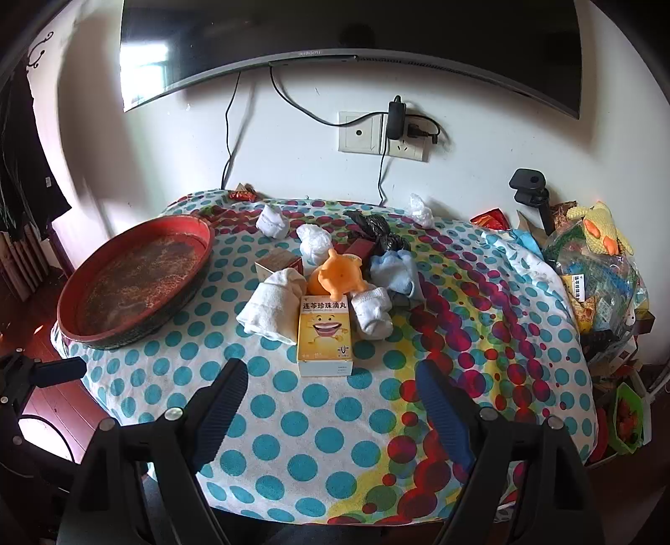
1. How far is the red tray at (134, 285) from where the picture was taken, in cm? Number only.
34.2
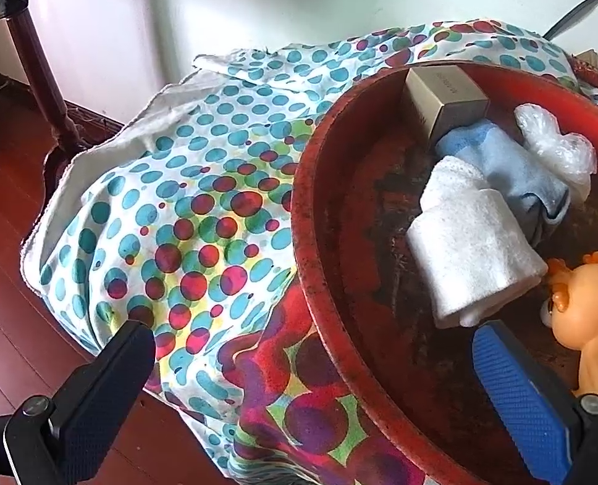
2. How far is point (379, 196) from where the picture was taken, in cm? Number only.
22.6
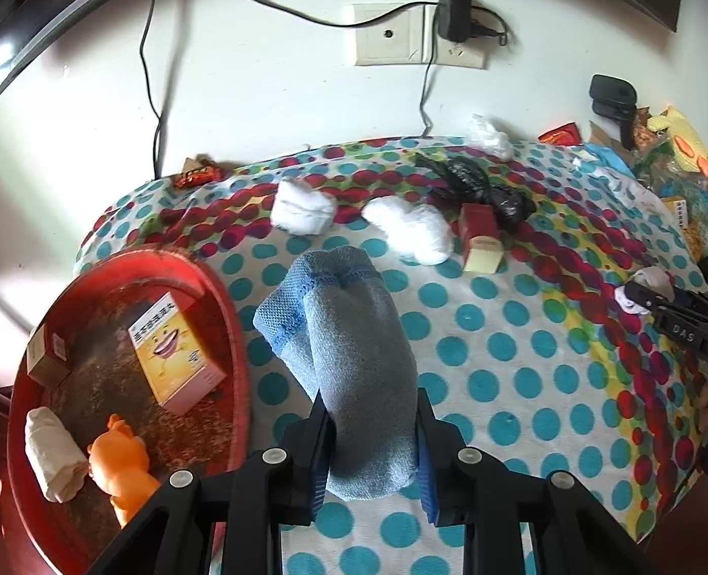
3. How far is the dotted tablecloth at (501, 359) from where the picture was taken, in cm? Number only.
21.2
